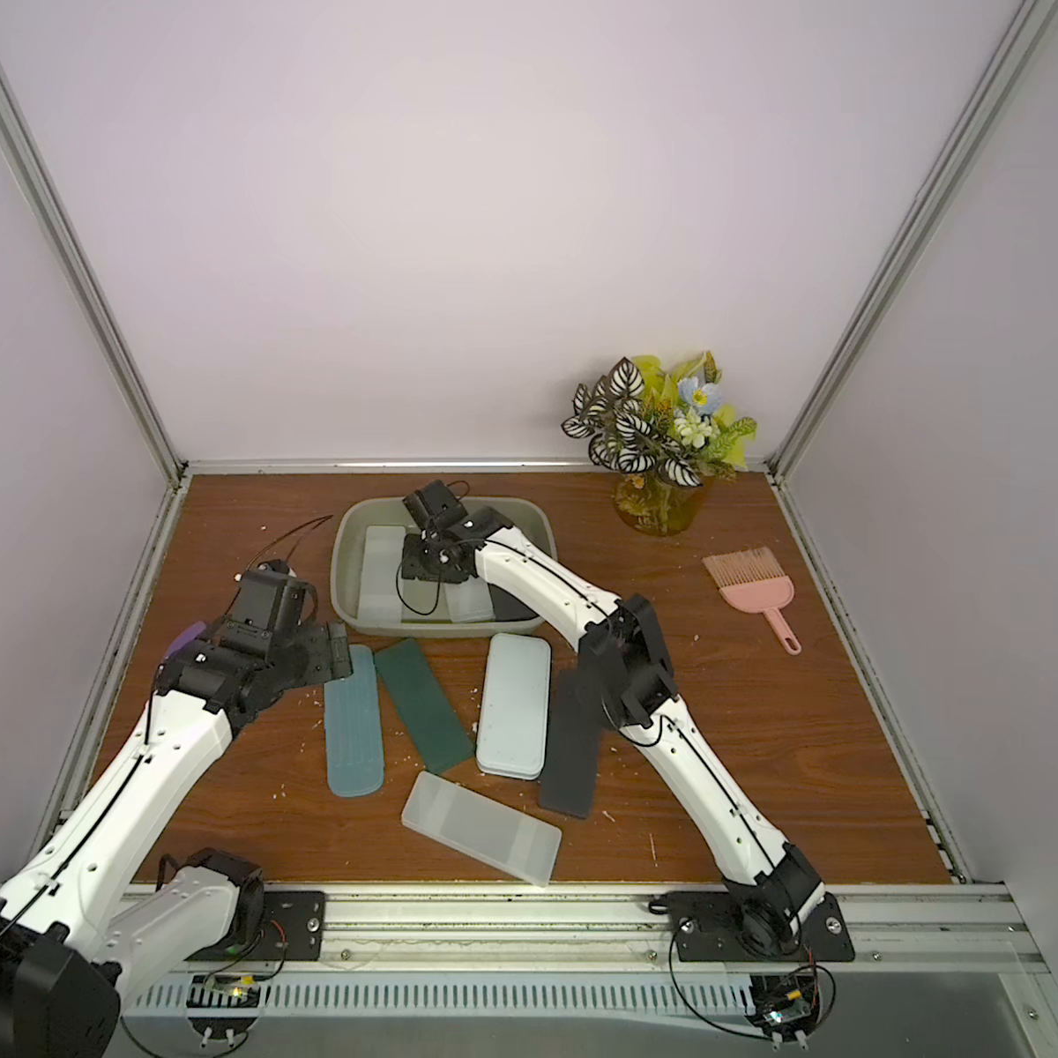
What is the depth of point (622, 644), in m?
0.723
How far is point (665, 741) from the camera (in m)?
0.674
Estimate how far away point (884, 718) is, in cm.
96.8
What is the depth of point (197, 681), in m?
0.540
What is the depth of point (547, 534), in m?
1.050
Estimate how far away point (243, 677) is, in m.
0.544
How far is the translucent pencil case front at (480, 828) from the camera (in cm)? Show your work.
Physical size: about 20.2 cm
Edge pixels: (405, 795), (556, 861)
Apparent size = sqrt((556 - 405)^2 + (861 - 795)^2) = 165 px
Focal length: about 640 px
Distance from the camera = focal length * physical size / apparent size = 640 * 20.2 / 165 = 78.4 cm
